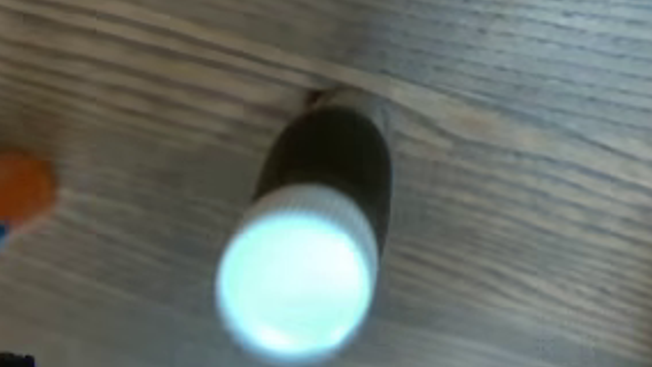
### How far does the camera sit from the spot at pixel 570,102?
roughly 23.5cm

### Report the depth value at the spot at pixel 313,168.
roughly 16.2cm

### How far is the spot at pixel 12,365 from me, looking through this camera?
roughly 9.5cm

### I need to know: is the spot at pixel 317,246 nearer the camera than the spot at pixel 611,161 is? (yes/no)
yes

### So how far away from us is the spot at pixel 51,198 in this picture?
roughly 25.6cm

